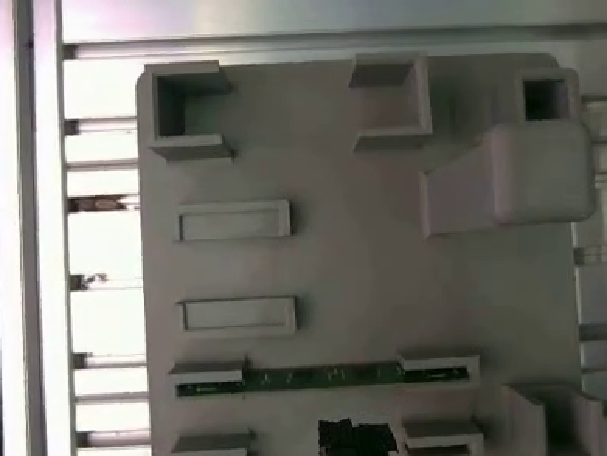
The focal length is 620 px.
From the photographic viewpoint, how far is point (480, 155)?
0.613ft

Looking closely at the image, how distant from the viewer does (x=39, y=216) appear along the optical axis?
31.7 cm

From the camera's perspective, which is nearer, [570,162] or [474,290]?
[570,162]

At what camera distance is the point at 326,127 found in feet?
1.018

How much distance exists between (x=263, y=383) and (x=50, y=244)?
0.131 meters

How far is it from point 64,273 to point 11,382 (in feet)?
0.199

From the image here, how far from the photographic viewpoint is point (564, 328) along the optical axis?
311mm

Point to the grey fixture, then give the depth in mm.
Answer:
(350, 253), 309 mm

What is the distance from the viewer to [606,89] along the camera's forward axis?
319mm

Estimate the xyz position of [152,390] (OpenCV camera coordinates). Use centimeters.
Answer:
(-7.5, 8.0, 30.8)

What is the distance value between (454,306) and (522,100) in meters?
0.106

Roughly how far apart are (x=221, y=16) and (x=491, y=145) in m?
0.194

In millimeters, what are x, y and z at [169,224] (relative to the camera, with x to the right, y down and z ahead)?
(-64, -2, 299)

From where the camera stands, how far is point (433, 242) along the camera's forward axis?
1.018 ft

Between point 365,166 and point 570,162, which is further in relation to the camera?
point 365,166

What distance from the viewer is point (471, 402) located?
308 millimetres

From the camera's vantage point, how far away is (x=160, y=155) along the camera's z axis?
29.1cm
